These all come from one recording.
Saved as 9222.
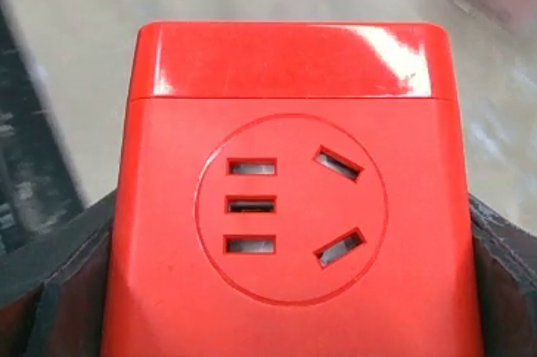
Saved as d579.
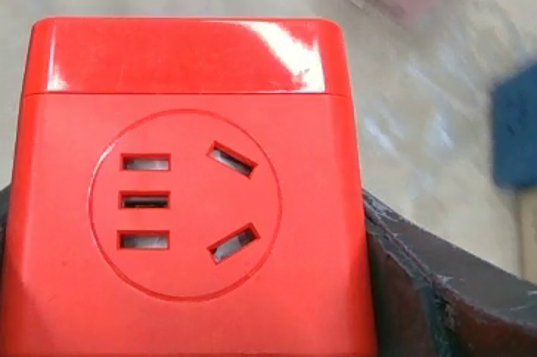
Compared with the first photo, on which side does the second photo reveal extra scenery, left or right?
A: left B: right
B: right
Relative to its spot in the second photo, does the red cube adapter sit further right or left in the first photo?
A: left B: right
B: right
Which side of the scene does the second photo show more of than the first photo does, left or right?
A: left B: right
B: right
